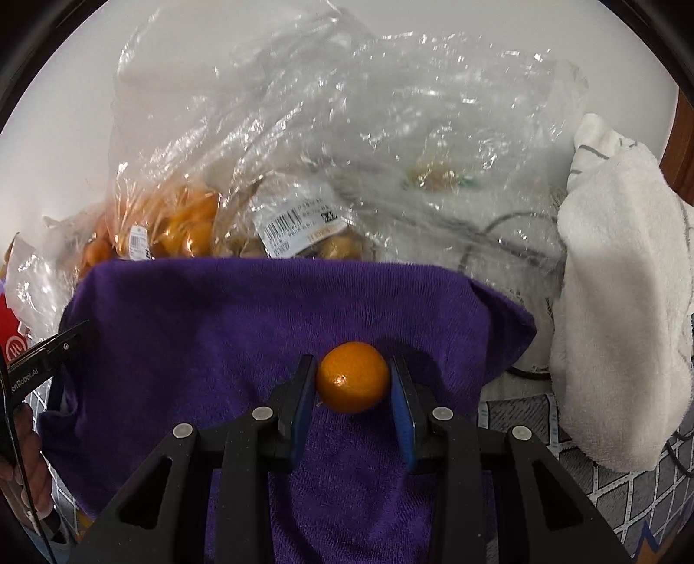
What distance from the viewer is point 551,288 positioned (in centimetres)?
14.4

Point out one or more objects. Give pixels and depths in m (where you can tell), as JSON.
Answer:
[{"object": "crumpled empty bag", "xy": [391, 109], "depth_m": 0.148}, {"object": "white cloth", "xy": [620, 304]}]

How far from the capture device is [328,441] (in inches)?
4.65

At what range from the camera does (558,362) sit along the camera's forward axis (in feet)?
0.35

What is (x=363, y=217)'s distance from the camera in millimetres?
151

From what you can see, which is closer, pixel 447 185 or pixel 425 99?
pixel 425 99

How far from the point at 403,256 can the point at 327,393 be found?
3.36 inches

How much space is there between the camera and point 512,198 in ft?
0.54

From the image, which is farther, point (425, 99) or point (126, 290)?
point (126, 290)

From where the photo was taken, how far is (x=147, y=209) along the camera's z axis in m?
0.21

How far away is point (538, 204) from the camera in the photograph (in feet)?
0.53

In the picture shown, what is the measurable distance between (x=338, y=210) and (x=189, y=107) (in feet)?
0.58

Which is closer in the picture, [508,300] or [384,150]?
[508,300]

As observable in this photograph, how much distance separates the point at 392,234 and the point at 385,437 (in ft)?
0.36

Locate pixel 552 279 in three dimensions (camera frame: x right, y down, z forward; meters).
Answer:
(0.138, -0.011, 0.146)

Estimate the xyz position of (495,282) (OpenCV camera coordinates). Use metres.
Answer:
(0.089, -0.008, 0.150)

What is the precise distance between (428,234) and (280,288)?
0.10 metres

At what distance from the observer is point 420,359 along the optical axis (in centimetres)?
11.9
